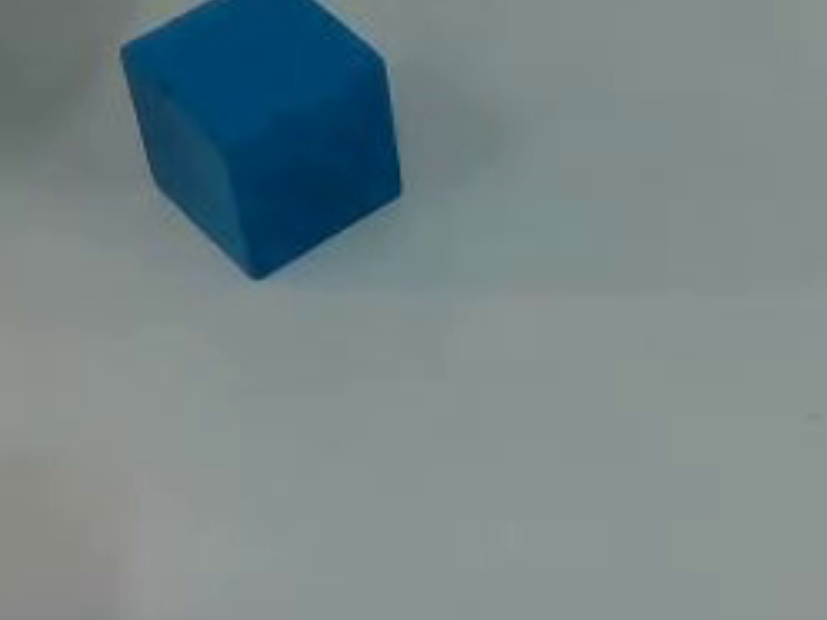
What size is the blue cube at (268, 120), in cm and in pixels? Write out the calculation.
Actual span ~ 6.9 cm
Edges: (203, 0), (333, 237)
Apparent span = sqrt((333 - 203)**2 + (237 - 0)**2) = 270 px
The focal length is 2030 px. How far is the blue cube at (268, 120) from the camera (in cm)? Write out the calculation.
Distance from the camera = focal length * actual span / apparent span = 2030 * 6.9 / 270 = 51.9 cm
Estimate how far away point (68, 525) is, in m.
0.48
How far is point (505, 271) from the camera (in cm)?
52.3
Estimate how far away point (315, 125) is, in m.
0.51
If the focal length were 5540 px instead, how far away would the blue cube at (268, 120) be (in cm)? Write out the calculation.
Distance from the camera = focal length * actual span / apparent span = 5540 * 6.9 / 270 = 141.6 cm
